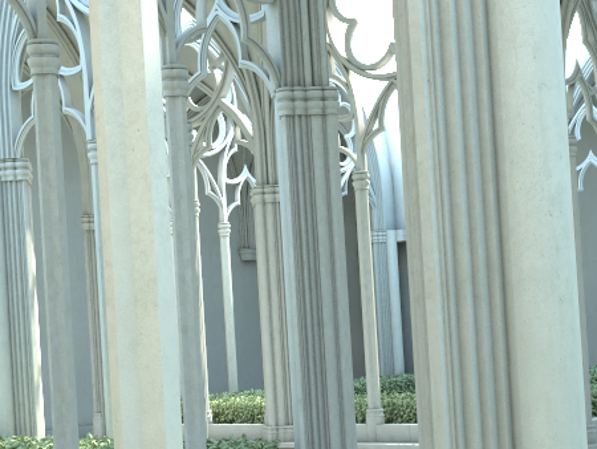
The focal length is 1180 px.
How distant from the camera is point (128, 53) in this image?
9.85 ft

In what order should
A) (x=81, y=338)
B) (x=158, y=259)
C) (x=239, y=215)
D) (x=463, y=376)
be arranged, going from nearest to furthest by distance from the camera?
1. (x=158, y=259)
2. (x=463, y=376)
3. (x=81, y=338)
4. (x=239, y=215)

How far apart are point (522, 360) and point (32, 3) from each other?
5.84 meters

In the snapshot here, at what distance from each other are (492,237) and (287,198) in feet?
21.6

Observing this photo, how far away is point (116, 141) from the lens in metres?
2.98

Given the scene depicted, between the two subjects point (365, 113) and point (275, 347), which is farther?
point (365, 113)

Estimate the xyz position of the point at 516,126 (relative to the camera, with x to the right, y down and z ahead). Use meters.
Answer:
(0.75, -0.33, 4.06)

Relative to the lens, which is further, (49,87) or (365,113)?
(365,113)

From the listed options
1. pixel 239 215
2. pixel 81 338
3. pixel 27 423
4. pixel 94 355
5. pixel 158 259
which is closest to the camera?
pixel 158 259

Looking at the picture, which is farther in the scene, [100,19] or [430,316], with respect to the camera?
[430,316]

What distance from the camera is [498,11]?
13.5 feet

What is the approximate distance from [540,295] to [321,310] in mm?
6585

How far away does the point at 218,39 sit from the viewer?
1741cm

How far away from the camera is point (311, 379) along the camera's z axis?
10.4 m

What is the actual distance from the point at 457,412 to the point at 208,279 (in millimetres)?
23716

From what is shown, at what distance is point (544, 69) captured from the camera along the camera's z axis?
4.08m

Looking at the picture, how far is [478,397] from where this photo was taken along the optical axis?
13.1 ft

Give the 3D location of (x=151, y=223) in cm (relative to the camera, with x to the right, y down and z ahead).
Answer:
(-36, 0, 296)

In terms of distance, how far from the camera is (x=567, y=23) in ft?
47.1

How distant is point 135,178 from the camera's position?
9.75 feet

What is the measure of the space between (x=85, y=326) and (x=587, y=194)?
39.6ft

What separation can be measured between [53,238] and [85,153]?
11.4 meters

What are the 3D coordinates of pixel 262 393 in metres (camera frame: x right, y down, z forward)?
(-0.65, 3.02, 20.90)
